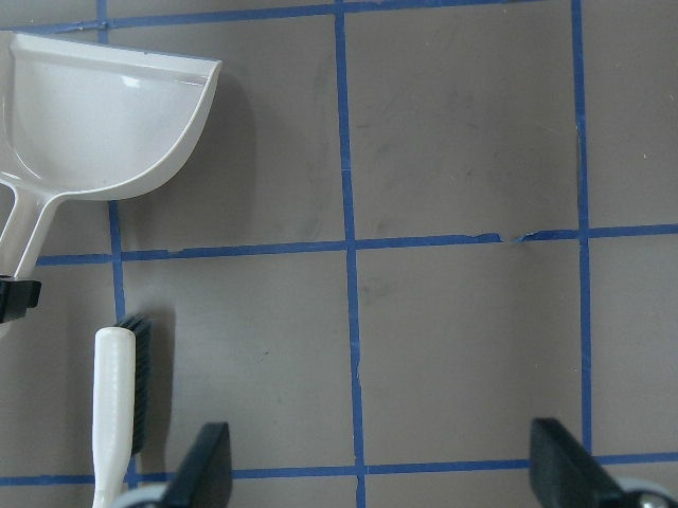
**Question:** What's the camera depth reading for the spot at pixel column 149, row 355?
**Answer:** roughly 513 millimeters

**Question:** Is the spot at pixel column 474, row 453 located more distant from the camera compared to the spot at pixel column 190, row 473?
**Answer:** yes

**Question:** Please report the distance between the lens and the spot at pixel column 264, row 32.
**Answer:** roughly 491 millimeters

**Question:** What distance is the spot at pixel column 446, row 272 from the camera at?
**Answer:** roughly 501 millimeters

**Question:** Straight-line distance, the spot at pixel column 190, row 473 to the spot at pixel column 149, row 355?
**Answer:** roughly 436 millimeters

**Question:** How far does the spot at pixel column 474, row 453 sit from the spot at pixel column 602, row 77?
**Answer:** roughly 403 millimeters

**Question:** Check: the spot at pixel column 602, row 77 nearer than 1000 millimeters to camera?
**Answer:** yes

